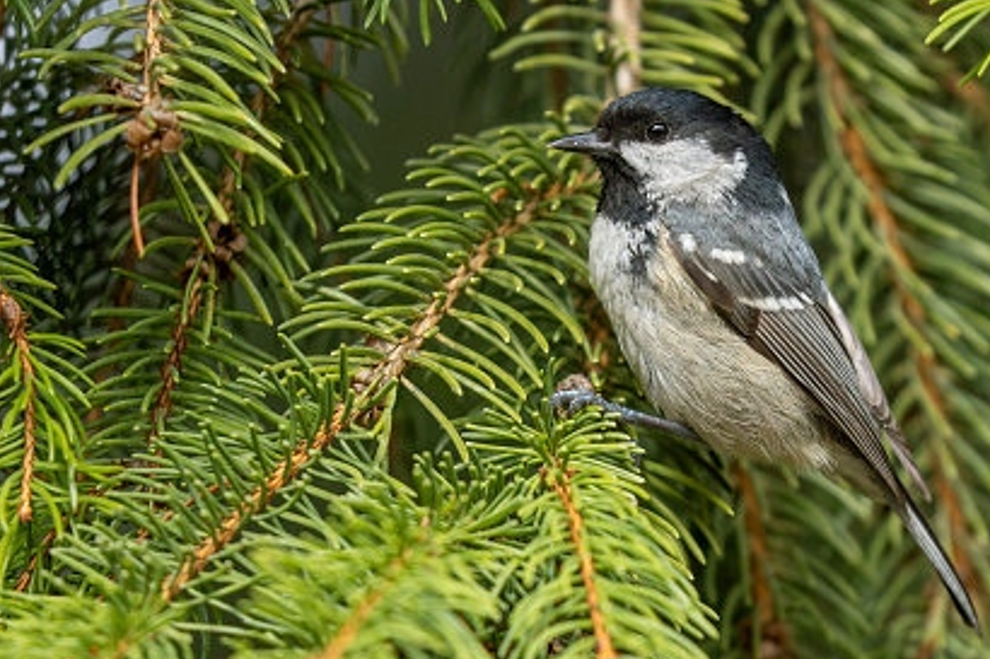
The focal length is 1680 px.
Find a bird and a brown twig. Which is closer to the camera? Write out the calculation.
Bird: pixel (732, 305), depth: about 28.8 cm
Brown twig: pixel (368, 392), depth: about 22.6 cm
Comparison: 22.6 < 28.8
Closer to the camera: brown twig
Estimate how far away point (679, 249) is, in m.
0.286
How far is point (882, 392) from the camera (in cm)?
28.0
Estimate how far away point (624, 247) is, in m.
0.274
